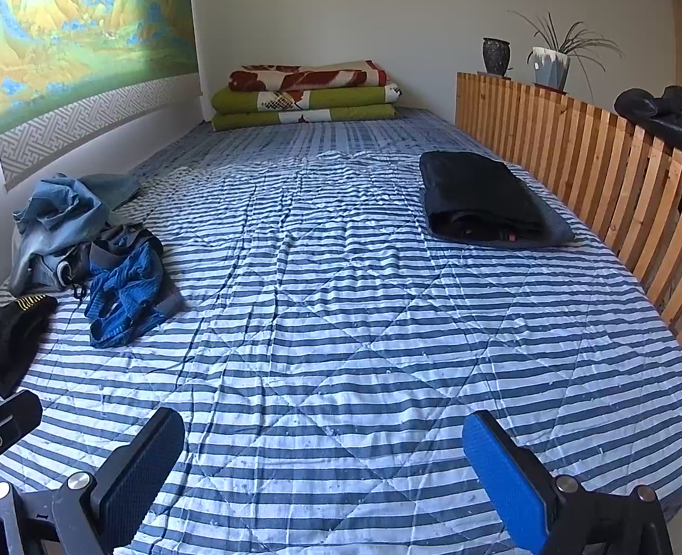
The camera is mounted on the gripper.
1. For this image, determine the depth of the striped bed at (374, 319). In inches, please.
14.6in
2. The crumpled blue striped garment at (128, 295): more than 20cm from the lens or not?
yes
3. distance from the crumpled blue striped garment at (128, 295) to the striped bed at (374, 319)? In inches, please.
12.9in
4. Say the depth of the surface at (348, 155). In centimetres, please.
87.3cm
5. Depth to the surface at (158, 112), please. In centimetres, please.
122.9cm
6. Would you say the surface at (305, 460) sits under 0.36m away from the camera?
yes
